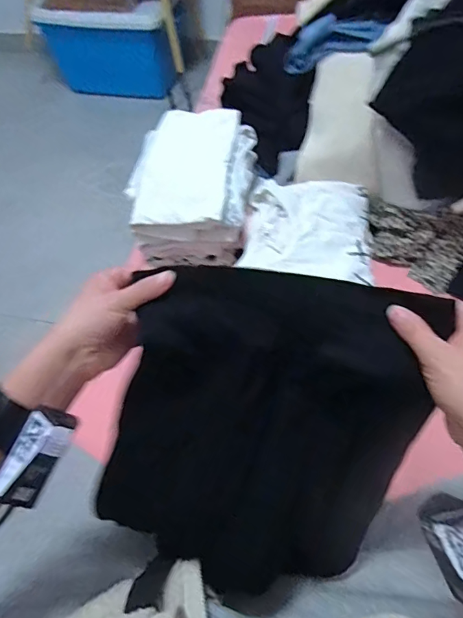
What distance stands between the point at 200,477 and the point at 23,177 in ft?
5.961

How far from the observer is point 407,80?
666mm

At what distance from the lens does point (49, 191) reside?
1.862 metres

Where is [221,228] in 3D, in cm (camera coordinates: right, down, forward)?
(-1.7, -13.8, 74.4)

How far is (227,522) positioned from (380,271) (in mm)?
561

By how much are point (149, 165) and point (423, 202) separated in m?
0.488

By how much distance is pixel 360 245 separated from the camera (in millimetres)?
752

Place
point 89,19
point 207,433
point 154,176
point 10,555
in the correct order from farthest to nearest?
1. point 89,19
2. point 154,176
3. point 10,555
4. point 207,433

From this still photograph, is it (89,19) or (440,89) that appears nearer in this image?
(440,89)

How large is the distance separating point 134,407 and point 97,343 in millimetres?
84

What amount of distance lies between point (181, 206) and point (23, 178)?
1.426 meters

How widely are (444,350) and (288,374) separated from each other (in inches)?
5.30

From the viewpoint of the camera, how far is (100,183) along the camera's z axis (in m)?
1.879

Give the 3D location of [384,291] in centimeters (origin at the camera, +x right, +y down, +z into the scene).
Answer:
(12.5, -1.4, 35.1)

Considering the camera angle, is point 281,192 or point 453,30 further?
point 281,192

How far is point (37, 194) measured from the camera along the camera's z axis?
6.088 feet

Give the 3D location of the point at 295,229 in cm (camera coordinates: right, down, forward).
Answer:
(11.2, -14.0, 76.2)

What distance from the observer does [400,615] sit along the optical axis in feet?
1.328

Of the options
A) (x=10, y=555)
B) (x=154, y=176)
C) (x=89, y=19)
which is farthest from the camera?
(x=89, y=19)

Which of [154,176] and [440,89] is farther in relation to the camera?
[154,176]

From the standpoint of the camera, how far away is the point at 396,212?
78.1 cm

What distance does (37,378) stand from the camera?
0.334 m

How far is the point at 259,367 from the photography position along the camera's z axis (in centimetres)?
39.8
